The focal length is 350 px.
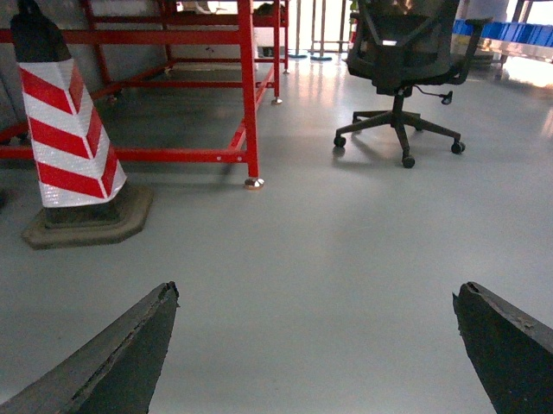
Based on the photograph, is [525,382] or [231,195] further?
[231,195]

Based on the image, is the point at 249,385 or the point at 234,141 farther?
the point at 234,141

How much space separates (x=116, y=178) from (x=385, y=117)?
1287 mm

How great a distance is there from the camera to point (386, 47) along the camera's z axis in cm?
140.8

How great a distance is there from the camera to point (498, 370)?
3.18 inches

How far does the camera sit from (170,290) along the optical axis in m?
0.10

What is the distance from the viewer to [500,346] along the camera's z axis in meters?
0.08

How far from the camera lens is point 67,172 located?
1031 millimetres

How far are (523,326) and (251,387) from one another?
2.294ft

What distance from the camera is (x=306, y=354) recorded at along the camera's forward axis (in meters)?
0.75

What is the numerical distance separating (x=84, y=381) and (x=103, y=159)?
117.3 cm

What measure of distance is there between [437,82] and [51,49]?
1.44 metres

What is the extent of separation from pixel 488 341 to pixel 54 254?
3.942 feet

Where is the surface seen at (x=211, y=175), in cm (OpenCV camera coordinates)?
(-30.9, -16.9, 149.3)

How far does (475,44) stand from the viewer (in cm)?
149.3

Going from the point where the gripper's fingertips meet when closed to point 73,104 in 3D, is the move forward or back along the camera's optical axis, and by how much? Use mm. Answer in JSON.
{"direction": "forward", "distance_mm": 865}

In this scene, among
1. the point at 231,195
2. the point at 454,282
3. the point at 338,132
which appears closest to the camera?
the point at 454,282

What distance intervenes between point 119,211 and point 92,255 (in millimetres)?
182

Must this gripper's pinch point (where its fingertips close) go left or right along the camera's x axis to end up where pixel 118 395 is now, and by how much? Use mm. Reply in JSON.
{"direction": "left", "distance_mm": 45}

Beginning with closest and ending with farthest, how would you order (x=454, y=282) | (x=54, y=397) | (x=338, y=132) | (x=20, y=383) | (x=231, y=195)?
(x=54, y=397)
(x=20, y=383)
(x=454, y=282)
(x=231, y=195)
(x=338, y=132)

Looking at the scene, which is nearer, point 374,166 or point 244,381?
point 244,381

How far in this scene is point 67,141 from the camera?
99.7 cm

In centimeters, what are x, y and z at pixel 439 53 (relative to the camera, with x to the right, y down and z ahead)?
(64.3, -66.1, 140.2)

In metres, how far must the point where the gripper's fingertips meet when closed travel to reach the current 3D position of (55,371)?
0.06

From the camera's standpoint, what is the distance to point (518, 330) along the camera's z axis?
7.4cm

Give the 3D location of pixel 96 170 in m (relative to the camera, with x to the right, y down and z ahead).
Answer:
(-0.568, -0.135, 1.046)

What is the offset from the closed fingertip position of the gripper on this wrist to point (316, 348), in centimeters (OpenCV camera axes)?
(6.6, 27.5, 65.9)
